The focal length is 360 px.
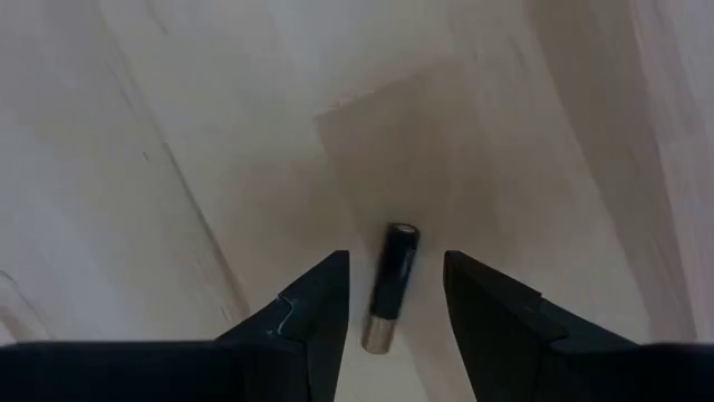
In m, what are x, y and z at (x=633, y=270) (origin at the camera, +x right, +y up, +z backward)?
(0.088, -0.022, -0.116)

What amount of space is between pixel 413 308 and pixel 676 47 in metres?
0.108

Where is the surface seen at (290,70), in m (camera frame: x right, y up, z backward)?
(-0.021, 0.039, -0.107)

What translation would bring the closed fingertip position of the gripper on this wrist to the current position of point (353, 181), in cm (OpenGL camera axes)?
(-1.3, 2.5, -0.5)

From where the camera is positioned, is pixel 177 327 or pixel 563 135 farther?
pixel 177 327

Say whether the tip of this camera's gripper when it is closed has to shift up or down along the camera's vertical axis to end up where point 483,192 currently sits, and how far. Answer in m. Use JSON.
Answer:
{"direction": "up", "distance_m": 0.022}

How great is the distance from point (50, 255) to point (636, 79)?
198 millimetres

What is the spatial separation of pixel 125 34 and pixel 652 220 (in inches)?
6.70

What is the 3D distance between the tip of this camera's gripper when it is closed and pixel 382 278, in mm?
12

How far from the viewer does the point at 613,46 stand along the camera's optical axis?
10.0cm

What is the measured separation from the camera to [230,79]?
0.109 m

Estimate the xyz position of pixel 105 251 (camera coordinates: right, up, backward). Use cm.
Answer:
(-8.9, -1.7, -12.6)

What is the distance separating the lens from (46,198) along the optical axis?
12.2 cm

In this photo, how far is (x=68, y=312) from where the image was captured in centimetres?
13.3

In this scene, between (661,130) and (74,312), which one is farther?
(74,312)

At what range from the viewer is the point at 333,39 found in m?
0.104

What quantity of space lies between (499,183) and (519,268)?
30mm

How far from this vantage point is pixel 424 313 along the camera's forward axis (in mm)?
124

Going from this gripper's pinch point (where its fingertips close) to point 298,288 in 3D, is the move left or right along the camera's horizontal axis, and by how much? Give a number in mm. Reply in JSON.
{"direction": "left", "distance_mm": 24}

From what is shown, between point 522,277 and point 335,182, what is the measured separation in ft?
0.225

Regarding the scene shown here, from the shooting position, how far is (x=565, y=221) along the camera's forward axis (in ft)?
0.372

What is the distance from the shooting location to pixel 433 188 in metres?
0.113

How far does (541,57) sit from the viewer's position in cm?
10.2

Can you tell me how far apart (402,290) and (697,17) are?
0.112 metres

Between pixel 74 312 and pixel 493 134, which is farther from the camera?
pixel 74 312
